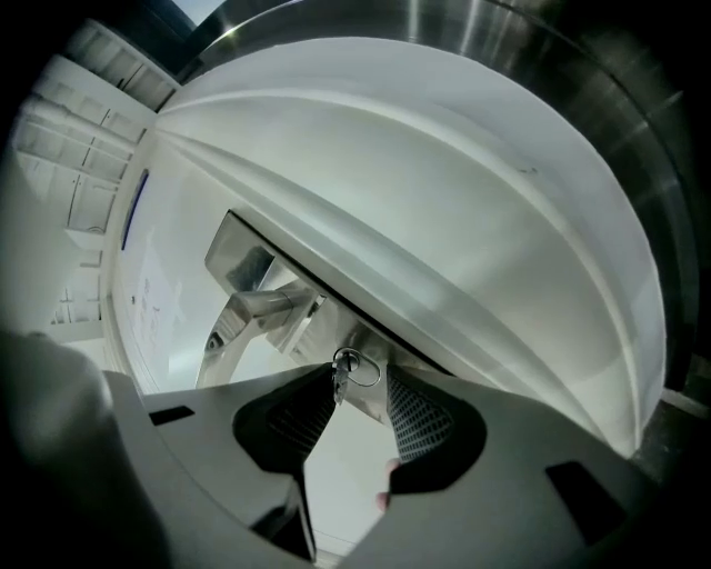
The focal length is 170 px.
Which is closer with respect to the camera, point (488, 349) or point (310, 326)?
point (488, 349)

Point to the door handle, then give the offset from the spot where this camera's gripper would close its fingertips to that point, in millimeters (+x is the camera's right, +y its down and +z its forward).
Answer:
(258, 308), offset (-50, -39, -19)

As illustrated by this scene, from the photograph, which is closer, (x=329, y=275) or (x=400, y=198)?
(x=400, y=198)

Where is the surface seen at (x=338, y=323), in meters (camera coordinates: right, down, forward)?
(-0.014, 0.029, 0.120)

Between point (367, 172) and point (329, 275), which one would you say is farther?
point (329, 275)

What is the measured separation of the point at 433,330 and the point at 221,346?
0.122 metres

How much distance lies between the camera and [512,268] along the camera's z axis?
70mm

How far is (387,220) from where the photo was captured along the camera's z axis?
86 millimetres

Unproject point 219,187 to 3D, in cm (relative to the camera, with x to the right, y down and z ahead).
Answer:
(-17.1, -12.0, 15.6)

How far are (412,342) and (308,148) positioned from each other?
151mm

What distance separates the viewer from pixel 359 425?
0.421ft

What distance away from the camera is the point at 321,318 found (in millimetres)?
122

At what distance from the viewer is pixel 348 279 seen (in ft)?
0.404

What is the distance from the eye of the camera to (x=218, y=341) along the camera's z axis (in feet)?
0.247

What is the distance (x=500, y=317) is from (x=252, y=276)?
7.44 inches

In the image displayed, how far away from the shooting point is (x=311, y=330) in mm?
125

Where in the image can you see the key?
(339, 368)

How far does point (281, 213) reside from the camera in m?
0.106

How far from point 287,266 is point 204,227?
151 mm
